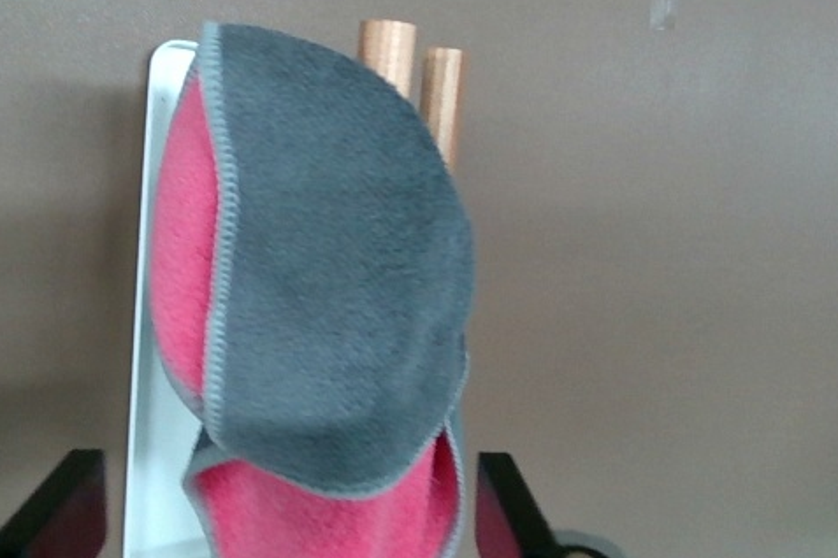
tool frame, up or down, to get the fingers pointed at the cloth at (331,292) up
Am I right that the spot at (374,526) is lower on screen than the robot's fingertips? yes
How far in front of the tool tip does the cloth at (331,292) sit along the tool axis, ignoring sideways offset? approximately 0.020 metres
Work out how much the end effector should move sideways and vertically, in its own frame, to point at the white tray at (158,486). left: 0.068 metres, down: 0.071 metres
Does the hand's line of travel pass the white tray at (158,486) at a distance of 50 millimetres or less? no
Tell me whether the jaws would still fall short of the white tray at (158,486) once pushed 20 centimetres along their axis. no
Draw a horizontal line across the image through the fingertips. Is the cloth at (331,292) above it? yes
